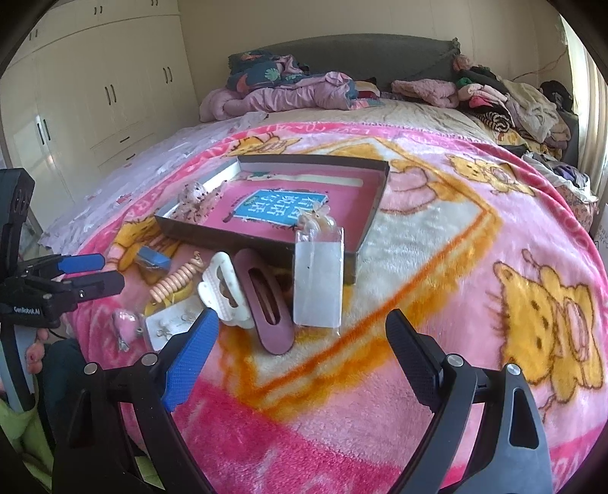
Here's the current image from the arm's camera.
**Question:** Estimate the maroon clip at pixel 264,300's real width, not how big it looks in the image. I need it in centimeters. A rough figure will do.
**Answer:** Around 3 centimetres

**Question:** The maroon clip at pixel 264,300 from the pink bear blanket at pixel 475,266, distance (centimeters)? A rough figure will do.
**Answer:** Around 22 centimetres

